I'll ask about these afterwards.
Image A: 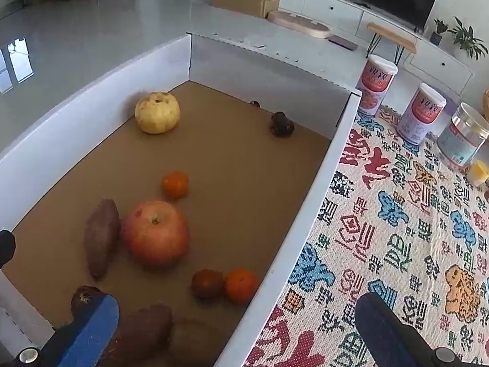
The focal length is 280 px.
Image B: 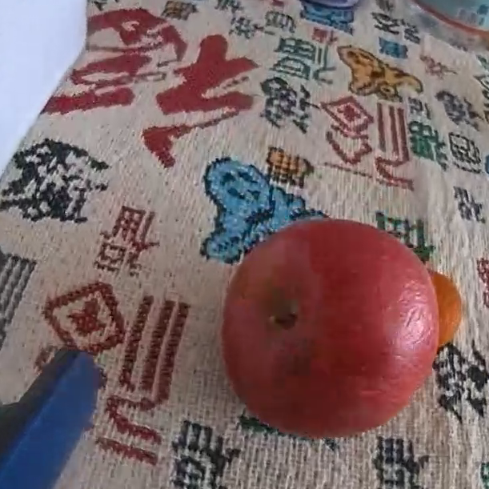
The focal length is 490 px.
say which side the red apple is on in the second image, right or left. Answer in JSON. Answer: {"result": "right"}
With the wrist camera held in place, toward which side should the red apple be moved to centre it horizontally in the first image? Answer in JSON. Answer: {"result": "right"}
